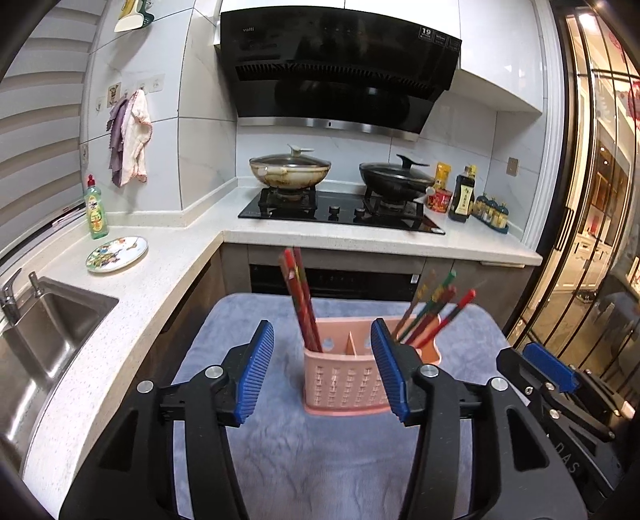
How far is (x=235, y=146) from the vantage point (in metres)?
1.12

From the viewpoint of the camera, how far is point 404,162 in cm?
88.9

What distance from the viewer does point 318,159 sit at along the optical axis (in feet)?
3.05

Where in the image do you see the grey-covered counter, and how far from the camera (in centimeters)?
[320, 459], 25.2 centimeters

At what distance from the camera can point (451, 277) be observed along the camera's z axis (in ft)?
0.78

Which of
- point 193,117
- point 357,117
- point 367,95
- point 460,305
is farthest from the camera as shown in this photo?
point 357,117

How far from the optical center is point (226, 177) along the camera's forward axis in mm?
1068

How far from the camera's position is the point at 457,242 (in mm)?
808

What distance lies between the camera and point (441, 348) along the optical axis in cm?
44.0

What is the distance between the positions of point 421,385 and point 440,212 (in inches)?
48.63

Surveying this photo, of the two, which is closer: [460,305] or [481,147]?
[460,305]

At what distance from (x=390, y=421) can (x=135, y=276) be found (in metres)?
0.60

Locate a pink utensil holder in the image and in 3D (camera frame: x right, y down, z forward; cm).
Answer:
[348, 379], at (3.3, 14.7, 27.4)

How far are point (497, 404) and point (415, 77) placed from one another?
3.403ft

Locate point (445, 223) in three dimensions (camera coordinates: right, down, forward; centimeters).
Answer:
(55.6, -16.1, 99.3)

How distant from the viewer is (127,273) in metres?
0.46

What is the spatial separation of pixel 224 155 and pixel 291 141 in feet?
1.14

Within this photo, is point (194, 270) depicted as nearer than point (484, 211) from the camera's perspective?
Yes

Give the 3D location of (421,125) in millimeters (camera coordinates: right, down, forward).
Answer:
(486, -648, 987)
